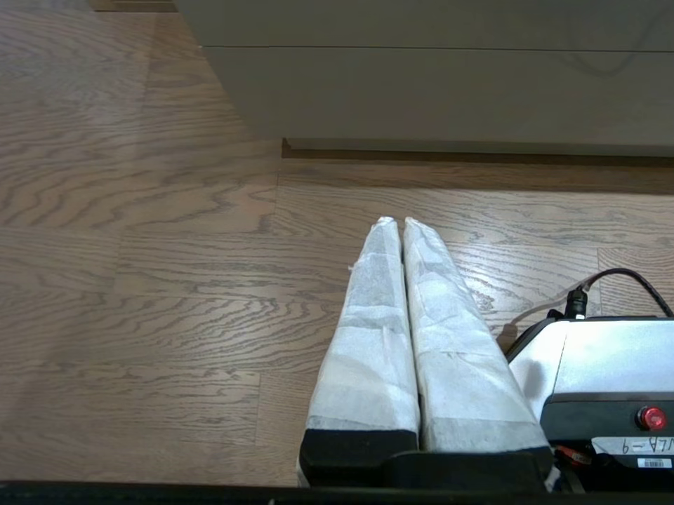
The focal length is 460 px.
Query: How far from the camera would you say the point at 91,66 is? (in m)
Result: about 1.052 m
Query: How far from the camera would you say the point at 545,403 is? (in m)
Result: about 0.565 m
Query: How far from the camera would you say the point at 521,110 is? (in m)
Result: about 0.705 m
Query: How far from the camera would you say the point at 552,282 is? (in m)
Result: about 0.841 m
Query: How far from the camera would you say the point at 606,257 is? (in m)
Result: about 0.841 m
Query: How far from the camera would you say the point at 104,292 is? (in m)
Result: about 0.918 m
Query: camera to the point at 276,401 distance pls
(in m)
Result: about 0.840 m
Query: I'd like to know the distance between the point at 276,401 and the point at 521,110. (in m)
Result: about 0.655 m
